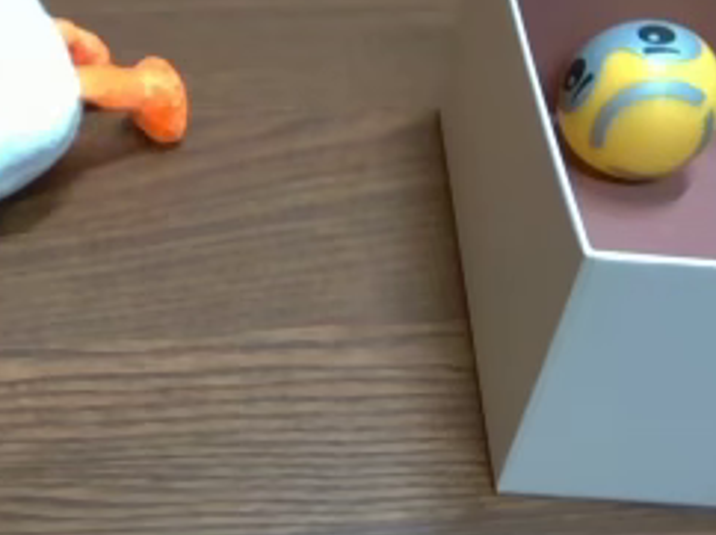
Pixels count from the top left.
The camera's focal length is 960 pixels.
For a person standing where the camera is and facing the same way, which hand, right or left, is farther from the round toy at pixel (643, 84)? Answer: left
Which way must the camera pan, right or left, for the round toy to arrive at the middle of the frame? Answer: right
